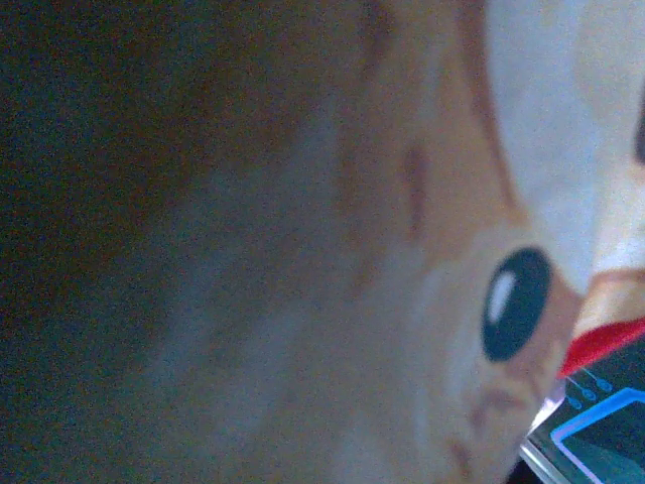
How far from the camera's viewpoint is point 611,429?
54.4 centimetres

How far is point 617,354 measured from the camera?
48.7cm

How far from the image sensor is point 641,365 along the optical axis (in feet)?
1.529
